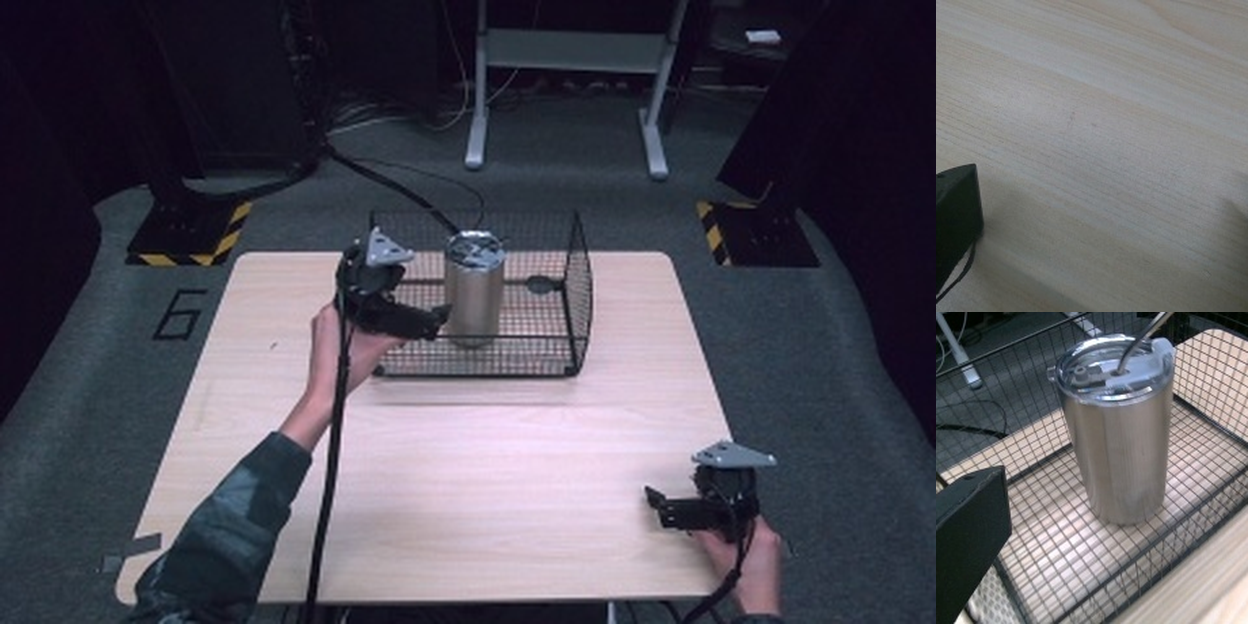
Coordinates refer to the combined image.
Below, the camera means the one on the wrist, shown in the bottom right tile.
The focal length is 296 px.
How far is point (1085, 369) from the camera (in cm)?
21.4
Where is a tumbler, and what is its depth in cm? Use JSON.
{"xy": [1122, 447], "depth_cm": 21.7}
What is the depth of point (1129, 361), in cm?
21.3
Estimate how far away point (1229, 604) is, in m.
0.269
